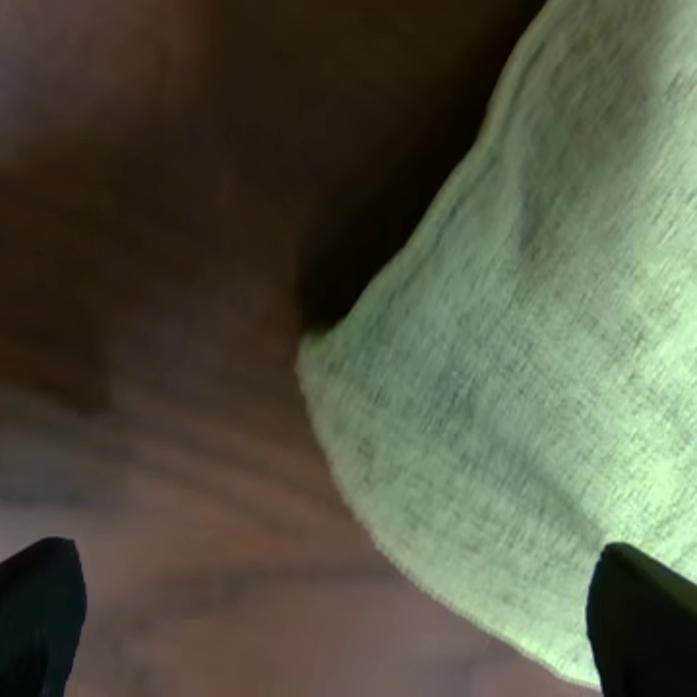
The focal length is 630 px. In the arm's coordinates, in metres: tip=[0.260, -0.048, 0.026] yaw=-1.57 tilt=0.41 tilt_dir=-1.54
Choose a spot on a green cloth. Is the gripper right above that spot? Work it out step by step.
Green cloth: pixel (632, 361)
Where the gripper would land: (246, 435)
Error right in the picture ≈ 0.104 m
Error up in the picture ≈ -0.002 m
Picture right, in the arm's axes = (cos(yaw), sin(yaw)) = (cos(-1.57), sin(-1.57)) = (0.001, -1.000)
Picture up, in the arm's axes = (-sin(yaw), cos(yaw)) = (1.000, 0.001)
Move = error right * picture right + error up * picture up = 0.104 * (0.001, -1.000) + (-0.002) * (1.000, 0.001) = (-0.002, -0.104) m
New position = tip + move = (0.260, -0.048) + (-0.002, -0.104) = (0.258, -0.152) m
Distance to move = sqrt((-0.002)^2 + (-0.104)^2) = 0.104 m
Lined up (within 0.02 m)? 0.104 >= 0.02, so no
